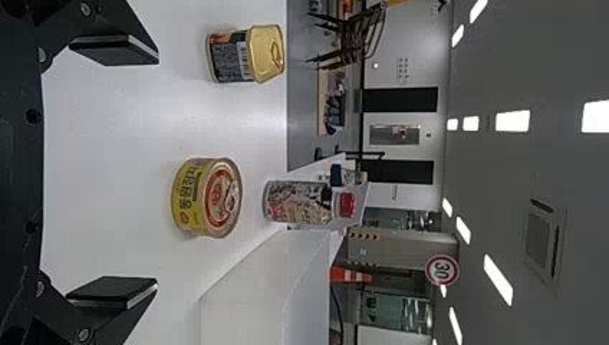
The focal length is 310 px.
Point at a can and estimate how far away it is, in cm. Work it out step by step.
Pixel: (208, 186)
Endpoints: (206, 158), (206, 235)
Size in the image = 235 - 158 = 77 px
Real size: about 6.8 cm
Distance = focal length * real size / size in the image = 310 * 6.8 / 77 = 27.4 cm
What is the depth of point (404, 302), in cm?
1102.9
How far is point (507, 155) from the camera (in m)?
4.781
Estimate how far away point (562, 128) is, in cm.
329.7
